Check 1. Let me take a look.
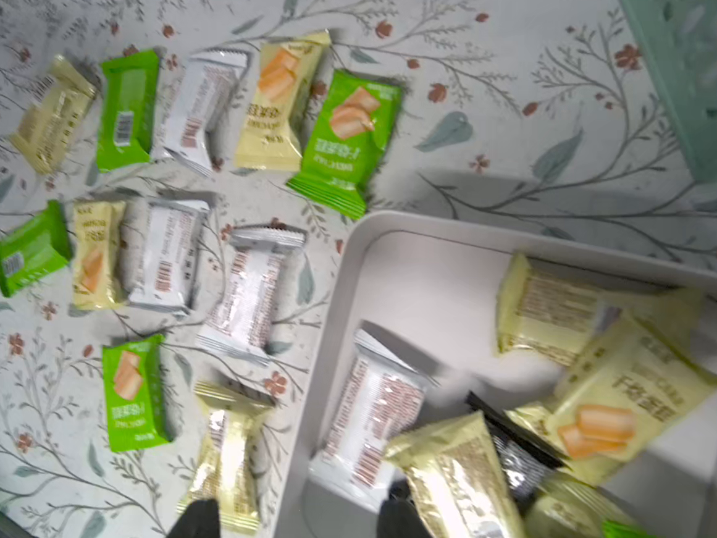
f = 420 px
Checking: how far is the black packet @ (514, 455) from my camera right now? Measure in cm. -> 21.5cm
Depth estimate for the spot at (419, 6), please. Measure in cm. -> 28.1cm
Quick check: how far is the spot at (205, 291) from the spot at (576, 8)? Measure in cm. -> 28.0cm
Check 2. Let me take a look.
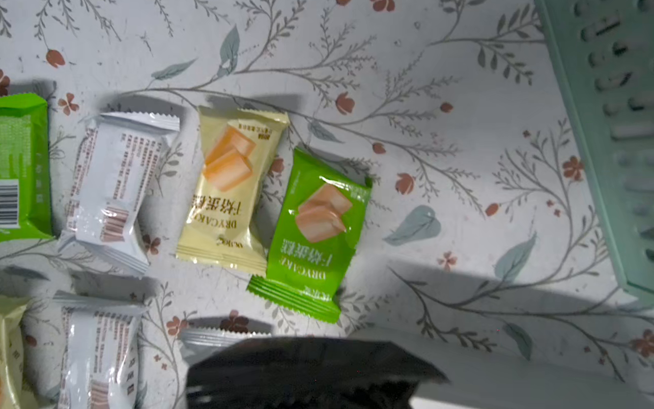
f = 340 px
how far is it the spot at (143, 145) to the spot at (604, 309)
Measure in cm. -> 27.9cm
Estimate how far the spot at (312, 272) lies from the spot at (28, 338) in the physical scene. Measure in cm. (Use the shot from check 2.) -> 18.7cm
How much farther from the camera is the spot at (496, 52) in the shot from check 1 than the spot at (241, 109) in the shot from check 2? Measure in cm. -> 6.6cm
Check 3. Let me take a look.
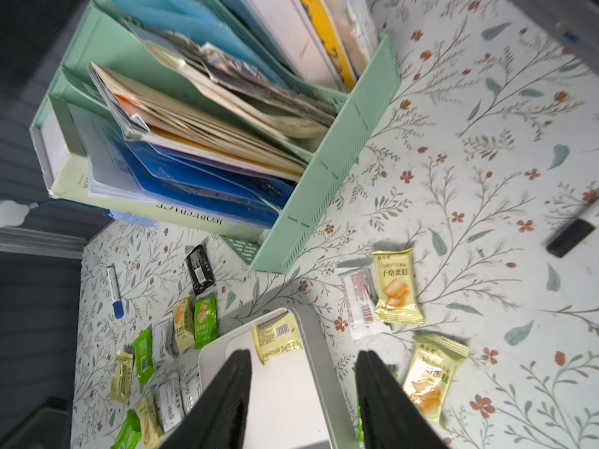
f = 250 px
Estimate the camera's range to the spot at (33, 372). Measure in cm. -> 66.4cm
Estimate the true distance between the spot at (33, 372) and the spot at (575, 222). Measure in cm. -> 109.5cm
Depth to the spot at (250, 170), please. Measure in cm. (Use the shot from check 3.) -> 32.2cm
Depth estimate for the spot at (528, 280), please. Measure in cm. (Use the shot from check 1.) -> 22.5cm
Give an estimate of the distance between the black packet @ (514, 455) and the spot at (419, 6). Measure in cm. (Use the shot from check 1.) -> 25.5cm
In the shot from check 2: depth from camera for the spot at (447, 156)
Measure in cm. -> 20.1cm
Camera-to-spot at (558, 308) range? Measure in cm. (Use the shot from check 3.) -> 23.9cm
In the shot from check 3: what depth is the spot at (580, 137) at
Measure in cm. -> 25.5cm
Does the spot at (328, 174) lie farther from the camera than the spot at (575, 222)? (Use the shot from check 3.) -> Yes
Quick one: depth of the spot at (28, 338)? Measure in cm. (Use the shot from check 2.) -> 21.3cm
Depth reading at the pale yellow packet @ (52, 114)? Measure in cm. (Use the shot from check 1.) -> 32.1cm
